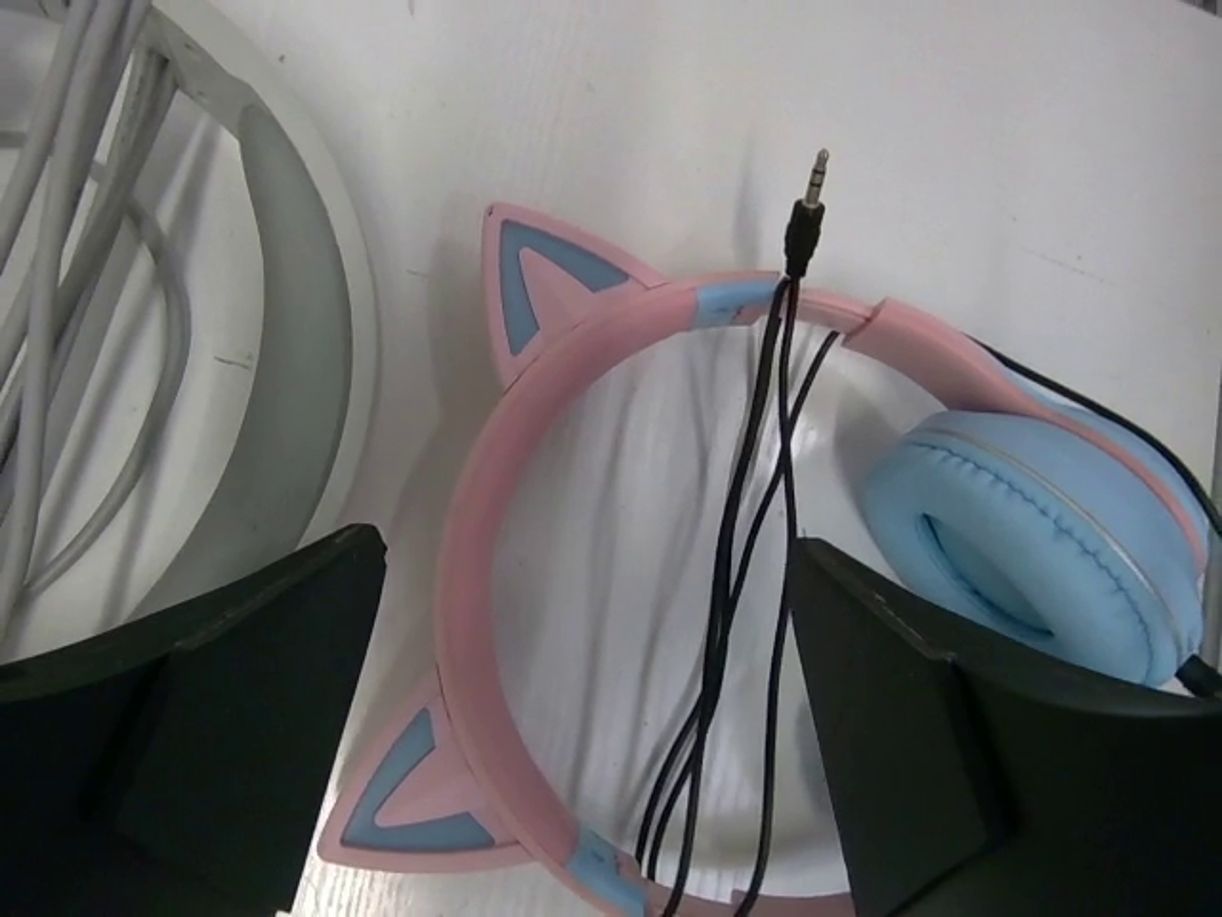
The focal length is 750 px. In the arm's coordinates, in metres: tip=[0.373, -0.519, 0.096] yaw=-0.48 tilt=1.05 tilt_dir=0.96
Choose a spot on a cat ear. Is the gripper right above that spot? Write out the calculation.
Cat ear: at (554, 276)
Where the gripper would land: (537, 558)
Gap right in the image ≈ -0.003 m
Gap up in the image ≈ 0.068 m
Image right, in the arm's axes = (cos(yaw), sin(yaw)) = (cos(-0.48), sin(-0.48)) = (0.887, -0.462)
Image up, in the arm's axes = (-sin(yaw), cos(yaw)) = (0.462, 0.887)
Move = gap right × image right + gap up × image up = -0.003 × (0.887, -0.462) + 0.068 × (0.462, 0.887) = (0.029, 0.062) m
Goal = tip + move = (0.373, -0.519) + (0.029, 0.062) = (0.402, -0.457) m
Length of the move = √(0.029² + 0.062²) = 0.068 m
Lined up (within 0.02 m)? 0.068 ≥ 0.02, so no
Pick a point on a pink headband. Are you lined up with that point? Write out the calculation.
Pink headband: at (447, 793)
Where the gripper would land: (537, 558)
Gap right in the image ≈ -0.023 m
Gap up in the image ≈ -0.057 m
Image right, in the arm's axes = (cos(yaw), sin(yaw)) = (cos(-0.48), sin(-0.48)) = (0.887, -0.462)
Image up, in the arm's axes = (-sin(yaw), cos(yaw)) = (0.462, 0.887)
Move = gap right × image right + gap up × image up = -0.023 × (0.887, -0.462) + (-0.057) × (0.462, 0.887) = (-0.047, -0.040) m
Goal = tip + move = (0.373, -0.519) + (-0.047, -0.040) = (0.326, -0.559) m
Length of the move = √((-0.047)² + (-0.040)²) = 0.062 m
Lined up (within 0.02 m)? 0.062 ≥ 0.02, so no
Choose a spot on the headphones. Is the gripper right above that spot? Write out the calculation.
Headphones: at (1020, 511)
Where the gripper would land: (537, 558)
Gap right in the image ≈ 0.108 m
Gap up in the image ≈ 0.011 m
Image right, in the arm's axes = (cos(yaw), sin(yaw)) = (cos(-0.48), sin(-0.48)) = (0.887, -0.462)
Image up, in the arm's axes = (-sin(yaw), cos(yaw)) = (0.462, 0.887)
Move = gap right × image right + gap up × image up = 0.108 × (0.887, -0.462) + 0.011 × (0.462, 0.887) = (0.101, -0.040) m
Goal = tip + move = (0.373, -0.519) + (0.101, -0.040) = (0.474, -0.559) m
Length of the move = √(0.101² + (-0.040)²) = 0.109 m
Lined up (within 0.02 m)? 0.109 ≥ 0.02, so no
